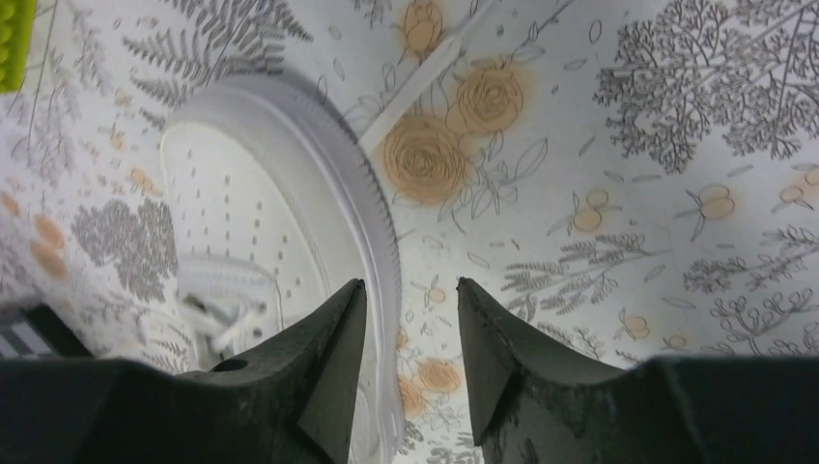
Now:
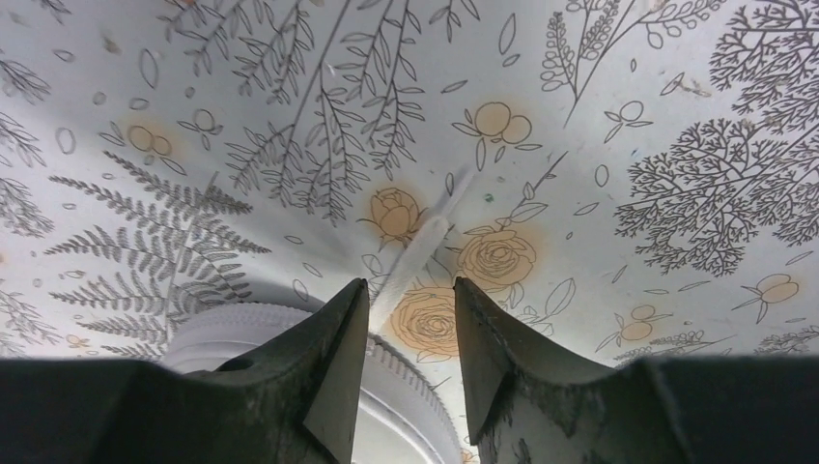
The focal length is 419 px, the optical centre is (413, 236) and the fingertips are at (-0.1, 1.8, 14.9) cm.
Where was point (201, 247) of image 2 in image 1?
[259, 21]
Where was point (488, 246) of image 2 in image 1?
[486, 83]
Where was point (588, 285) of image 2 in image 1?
[558, 152]
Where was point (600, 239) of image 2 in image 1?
[579, 101]
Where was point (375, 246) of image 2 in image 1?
[396, 57]
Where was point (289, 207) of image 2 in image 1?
out of view
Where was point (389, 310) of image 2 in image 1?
[385, 132]
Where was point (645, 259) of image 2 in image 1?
[612, 135]
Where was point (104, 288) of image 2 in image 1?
[167, 44]
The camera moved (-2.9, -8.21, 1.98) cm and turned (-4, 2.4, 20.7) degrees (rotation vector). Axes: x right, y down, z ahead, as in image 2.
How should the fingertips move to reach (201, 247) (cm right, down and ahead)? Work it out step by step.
In image 1: (259, 21)
Lens distortion: small
Corrected for the turn = (259, 21) rotated by (4, -2.4, -20.7) degrees = (158, 55)
Shift in y = 55 − 247 = -192 px
Pixels from centre = 55 − 236 = -181 px
Depth = (focal length × move down − pixels from centre × move ahead) / shift = (419 × (-8.21) − (-181) × 1.98) / (-192) = (-3439.99 − (-358.38)) / (-192) = -3081.61 / (-192) = 16.1 cm
Right of the camera = (x − centre x) × depth / focal length = (201 − 413) × 16.1 / 419 = -8.1 cm
Down from the camera = (y − centre y) × depth / focal length = (247 − 236) × 16.1 / 419 = 0.4 cm
From the fingertips = (right, down, depth) − fingertips = (-8.1, 0.4, 16.1) − (-0.1, 1.8, 14.9) = (-8.0, -1.4, 1.2) cm
Between the fingers? no
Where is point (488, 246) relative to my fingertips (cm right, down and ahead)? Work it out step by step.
In image 1: (486, 83)
Lens distortion: small
Corrected for the turn = (486, 83) rotated by (4, -2.4, -20.7) degrees = (405, 37)
Shift in y = 37 − 246 = -209 px
Pixels from centre = 37 − 236 = -199 px
Depth = (focal length × move down − pixels from centre × move ahead) / shift = (419 × (-8.21) − (-199) × 1.98) / (-209) = (-3439.99 − (-394.02)) / (-209) = -3045.97 / (-209) = 14.6 cm
Right of the camera = (x − centre x) × depth / focal length = (488 − 413) × 14.6 / 419 = 2.6 cm
Down from the camera = (y − centre y) × depth / focal length = (246 − 236) × 14.6 / 419 = 0.3 cm
From the fingertips = (right, down, depth) − fingertips = (2.6, 0.3, 14.6) − (-0.1, 1.8, 14.9) = (2.7, -1.5, -0.3) cm
Between the fingers? maybe
